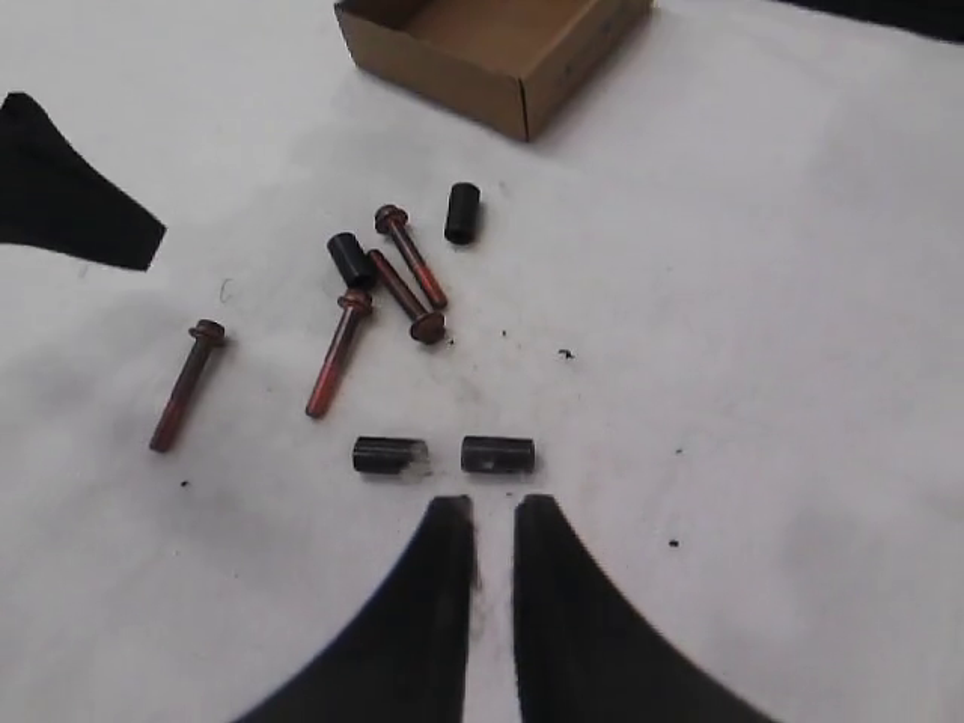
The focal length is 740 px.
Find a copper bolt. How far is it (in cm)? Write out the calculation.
Pixel: (356, 302)
Edge pixels: (307, 414), (361, 291)
Size in pixels = √((361 - 307)² + (414 - 291)²) = 134 px
True size ≈ 7.4 cm
Depth = focal length · true size / size in pixels = 740 · 7.4 / 134 = 40.9 cm
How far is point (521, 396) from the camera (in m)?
0.389
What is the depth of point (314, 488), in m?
0.379
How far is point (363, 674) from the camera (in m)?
0.068
